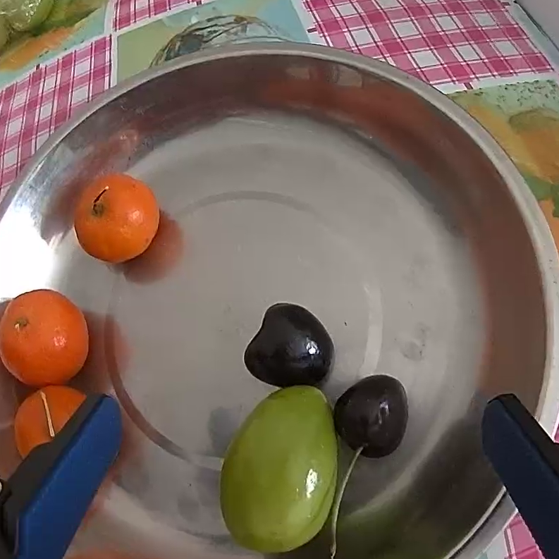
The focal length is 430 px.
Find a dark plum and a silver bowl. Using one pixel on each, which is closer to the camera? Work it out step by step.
Dark plum: pixel (291, 348), depth ≈ 14.0 cm
Silver bowl: pixel (310, 176), depth ≈ 18.4 cm
Depths: 14.0 < 18.4
Closer: dark plum
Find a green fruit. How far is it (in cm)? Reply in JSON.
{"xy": [279, 466], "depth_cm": 11.8}
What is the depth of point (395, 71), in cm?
16.0
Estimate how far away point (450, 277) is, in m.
0.16
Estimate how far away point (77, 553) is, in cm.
11.9
